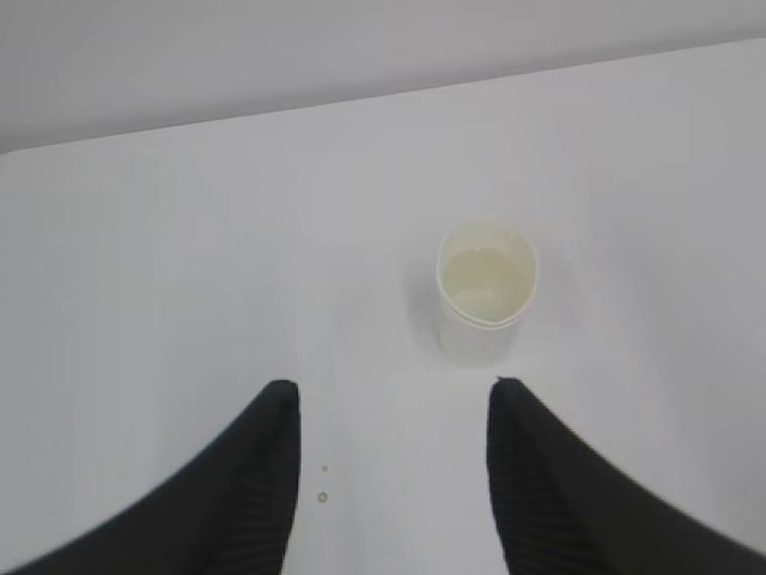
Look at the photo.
Query: Ignoring left-right and up-down, how far ahead of the fingers along the gripper's axis is the cup near (x=486, y=292) in meters? A rough figure will do.
Result: 0.29
Query: Relative to the hand, does the cup near (x=486, y=292) fall on the left or right?
Result: right
